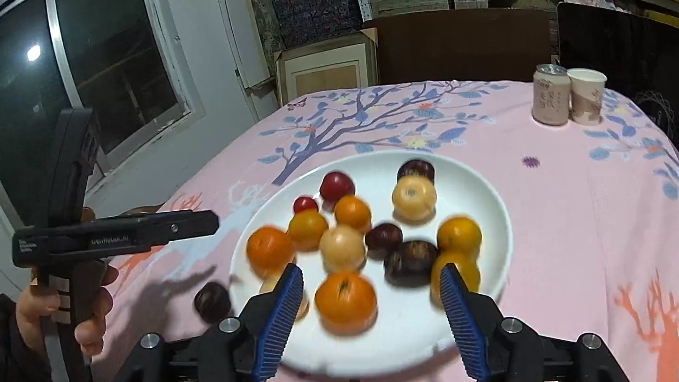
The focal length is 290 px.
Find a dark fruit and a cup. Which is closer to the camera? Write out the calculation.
Dark fruit: at (408, 264), depth ≈ 21.7 cm
Cup: at (588, 84), depth ≈ 33.3 cm
Comparison: 21.7 < 33.3
Answer: dark fruit
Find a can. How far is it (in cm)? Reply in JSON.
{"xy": [552, 84], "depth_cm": 35.6}
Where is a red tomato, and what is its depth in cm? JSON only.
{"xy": [304, 203], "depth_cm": 30.1}
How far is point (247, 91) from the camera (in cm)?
146.5
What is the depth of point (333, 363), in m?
0.166
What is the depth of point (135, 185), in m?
0.971
